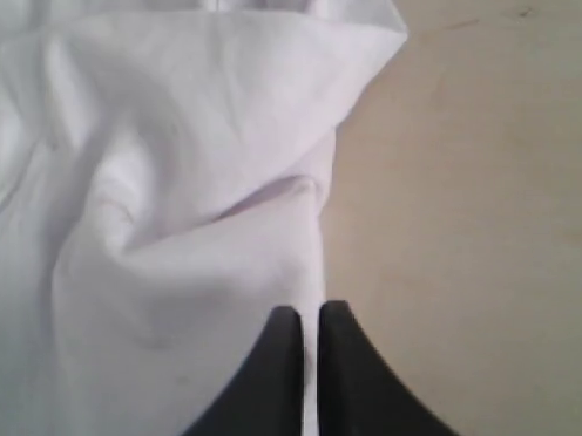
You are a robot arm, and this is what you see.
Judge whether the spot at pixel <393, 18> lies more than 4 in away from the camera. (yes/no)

Yes.

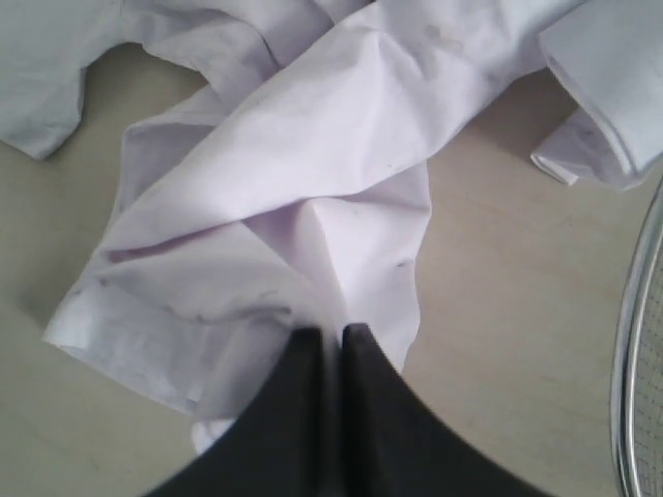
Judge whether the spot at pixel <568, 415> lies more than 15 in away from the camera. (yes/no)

No.

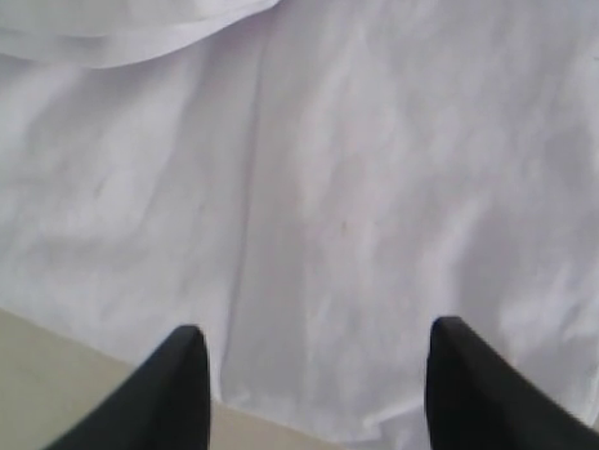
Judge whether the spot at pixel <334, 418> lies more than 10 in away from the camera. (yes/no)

No.

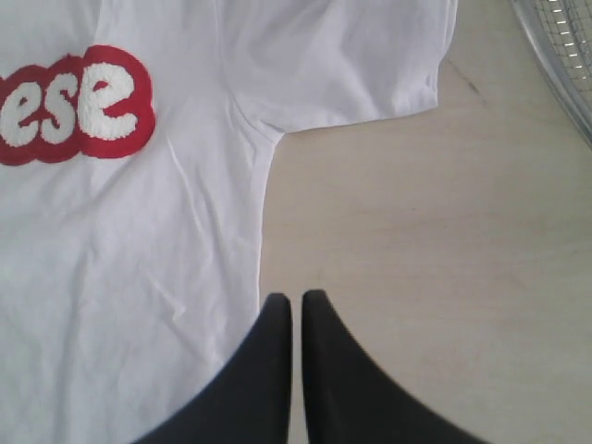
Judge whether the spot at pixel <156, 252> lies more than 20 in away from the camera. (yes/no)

No.

